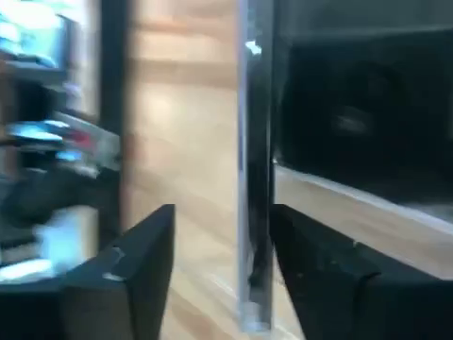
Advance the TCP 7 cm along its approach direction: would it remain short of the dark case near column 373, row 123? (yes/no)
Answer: yes
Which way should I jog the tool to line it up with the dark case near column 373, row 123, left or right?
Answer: right
